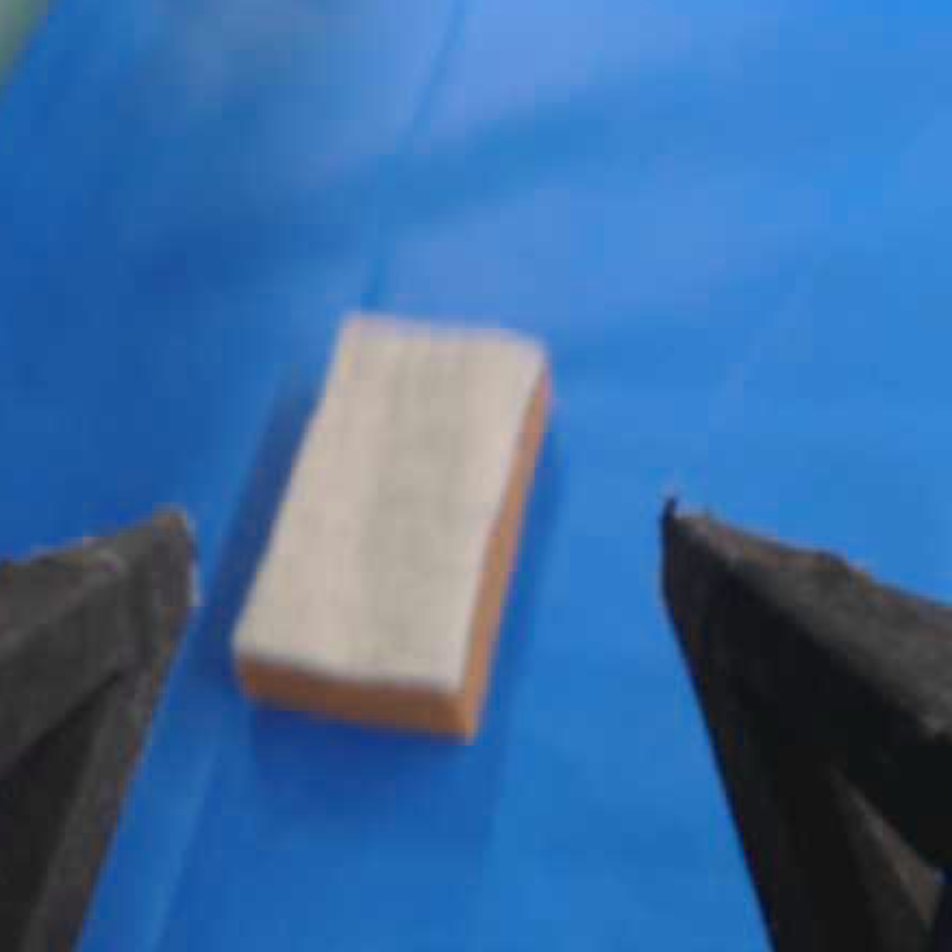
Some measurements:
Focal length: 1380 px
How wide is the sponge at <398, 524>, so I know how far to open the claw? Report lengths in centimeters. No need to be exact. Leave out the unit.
6
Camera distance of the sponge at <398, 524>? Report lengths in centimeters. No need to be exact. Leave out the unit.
33
